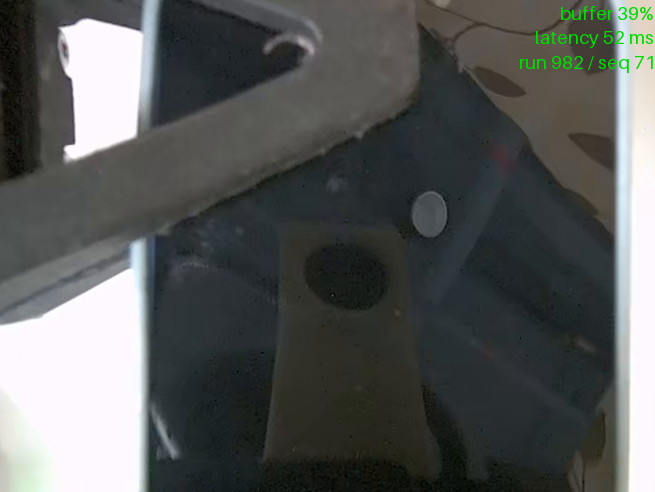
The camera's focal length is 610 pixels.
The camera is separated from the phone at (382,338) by 8.7 cm.
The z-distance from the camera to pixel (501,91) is 9.0 cm.
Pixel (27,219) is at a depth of 7.5 cm.
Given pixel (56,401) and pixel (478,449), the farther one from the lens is pixel (56,401).
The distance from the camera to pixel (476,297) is 8.7 cm.
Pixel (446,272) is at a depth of 8.8 cm.
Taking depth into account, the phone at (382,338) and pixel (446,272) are 1.3 cm apart.
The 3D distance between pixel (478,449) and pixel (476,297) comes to 2.0 cm.
